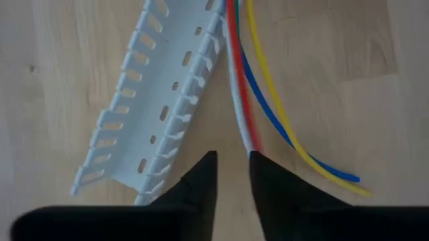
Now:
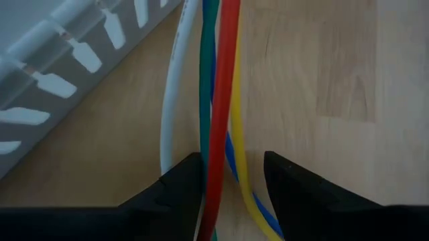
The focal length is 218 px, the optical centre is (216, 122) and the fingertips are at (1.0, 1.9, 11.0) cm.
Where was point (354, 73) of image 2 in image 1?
[368, 38]
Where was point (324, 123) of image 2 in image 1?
[348, 87]
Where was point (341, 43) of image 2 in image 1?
[350, 19]
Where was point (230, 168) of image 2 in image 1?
[284, 139]
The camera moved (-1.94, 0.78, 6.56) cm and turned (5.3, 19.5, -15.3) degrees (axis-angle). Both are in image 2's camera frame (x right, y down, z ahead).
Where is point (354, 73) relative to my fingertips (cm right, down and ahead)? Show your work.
Match in image 1: (368, 38)
Lens distortion: small
Without the rotation = (368, 38) rotated by (-5.3, -19.5, 15.3) degrees = (285, 98)
Shift in x = 285 - 354 = -69 px
Pixels from centre = 285 - 216 = 69 px
Depth = (focal length * move right - pixels from centre * move ahead) / shift = (218 * (-1.94) - 69 * 6.56) / (-69) = (-422.92 - 452.64) / (-69) = -875.56 / (-69) = 12.7 cm
Right of the camera ≈ 8.2 cm
Down from the camera ≈ -2.9 cm
Offset = (right, down, depth) - fingertips = (8.2, -2.9, 12.7) - (1.0, 1.9, 11.0) = (7.2, -4.8, 1.7) cm
Is that point where the fingertips would close? no
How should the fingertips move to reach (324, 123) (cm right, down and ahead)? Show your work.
Match in image 1: (348, 87)
Lens distortion: small
Without the rotation = (348, 87) rotated by (-5.3, -19.5, 15.3) degrees = (263, 133)
Shift in x = 263 - 324 = -61 px
Pixels from centre = 263 - 216 = 47 px
Depth = (focal length * move right - pixels from centre * move ahead) / shift = (218 * (-1.94) - 47 * 6.56) / (-61) = (-422.92 - 308.32) / (-61) = -731.24 / (-61) = 12.0 cm
Right of the camera = (x - centre x) * depth / focal length = (324 - 216) * 12.0 / 218 = 5.9 cm
Down from the camera = (y - centre y) * depth / focal length = (123 - 122) * 12.0 / 218 = 0.1 cm
Offset = (right, down, depth) - fingertips = (5.9, 0.1, 12.0) - (1.0, 1.9, 11.0) = (4.9, -1.8, 1.0) cm
Is that point where the fingertips would close? no
